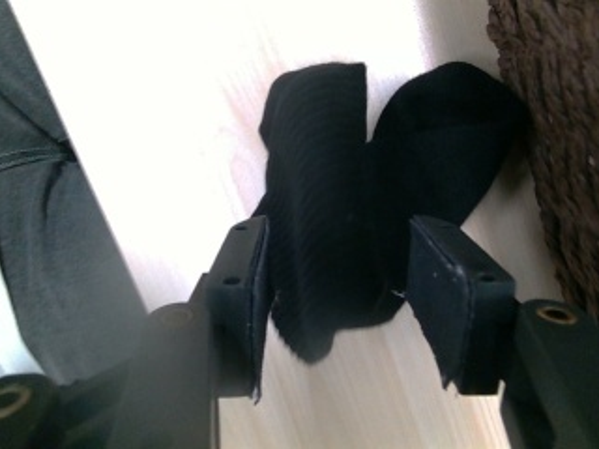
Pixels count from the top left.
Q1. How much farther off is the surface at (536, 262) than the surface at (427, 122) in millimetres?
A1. 26

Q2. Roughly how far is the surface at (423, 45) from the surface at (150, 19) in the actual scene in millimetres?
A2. 115

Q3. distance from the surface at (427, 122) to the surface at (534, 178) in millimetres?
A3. 52

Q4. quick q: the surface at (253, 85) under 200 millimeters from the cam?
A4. Yep.

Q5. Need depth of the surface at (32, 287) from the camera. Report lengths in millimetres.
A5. 295

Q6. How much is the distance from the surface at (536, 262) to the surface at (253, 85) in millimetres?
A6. 139

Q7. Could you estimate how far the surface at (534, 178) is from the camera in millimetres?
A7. 155

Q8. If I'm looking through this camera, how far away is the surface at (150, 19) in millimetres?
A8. 175

